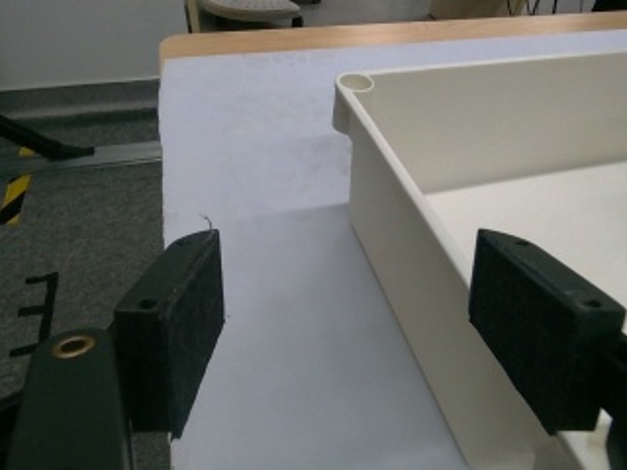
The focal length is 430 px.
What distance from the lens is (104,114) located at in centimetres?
134.9

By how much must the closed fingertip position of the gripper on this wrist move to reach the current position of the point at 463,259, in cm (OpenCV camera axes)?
(3.5, -0.1, 0.6)

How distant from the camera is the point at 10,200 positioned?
1081 millimetres

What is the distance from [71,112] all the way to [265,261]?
140.6 centimetres

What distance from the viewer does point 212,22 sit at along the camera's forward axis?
1.821m

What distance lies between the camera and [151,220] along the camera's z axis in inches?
41.98

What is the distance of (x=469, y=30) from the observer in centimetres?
50.2

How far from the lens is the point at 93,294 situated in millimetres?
908

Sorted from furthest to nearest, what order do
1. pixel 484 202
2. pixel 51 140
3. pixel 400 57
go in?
1. pixel 51 140
2. pixel 400 57
3. pixel 484 202

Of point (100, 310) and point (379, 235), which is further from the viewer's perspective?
point (100, 310)

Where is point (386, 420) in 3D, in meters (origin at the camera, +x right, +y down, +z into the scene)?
(0.031, 0.078, 0.179)

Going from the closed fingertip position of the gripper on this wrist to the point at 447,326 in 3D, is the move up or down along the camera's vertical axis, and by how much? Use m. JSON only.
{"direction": "down", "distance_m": 0.025}

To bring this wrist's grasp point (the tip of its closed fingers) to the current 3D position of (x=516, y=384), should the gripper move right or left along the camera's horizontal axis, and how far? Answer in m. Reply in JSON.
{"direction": "right", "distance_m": 0.034}

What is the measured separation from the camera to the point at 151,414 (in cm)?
7.1

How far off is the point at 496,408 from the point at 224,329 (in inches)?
5.00

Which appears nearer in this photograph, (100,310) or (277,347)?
(277,347)

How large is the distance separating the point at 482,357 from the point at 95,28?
56.88 inches

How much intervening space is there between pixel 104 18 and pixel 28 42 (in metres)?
0.224

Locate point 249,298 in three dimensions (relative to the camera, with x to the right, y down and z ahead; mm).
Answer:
(-33, 32, 216)

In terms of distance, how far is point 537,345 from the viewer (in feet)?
0.261

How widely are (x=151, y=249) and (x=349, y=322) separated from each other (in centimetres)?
89.0

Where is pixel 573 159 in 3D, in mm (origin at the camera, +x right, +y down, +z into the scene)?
(179, -52, 296)

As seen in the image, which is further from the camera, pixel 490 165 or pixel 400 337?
pixel 490 165

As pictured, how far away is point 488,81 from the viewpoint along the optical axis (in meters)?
0.238

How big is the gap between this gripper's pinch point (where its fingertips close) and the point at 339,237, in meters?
0.134

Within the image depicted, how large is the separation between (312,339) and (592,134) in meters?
0.237

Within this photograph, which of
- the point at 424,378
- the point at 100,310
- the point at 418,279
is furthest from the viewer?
the point at 100,310
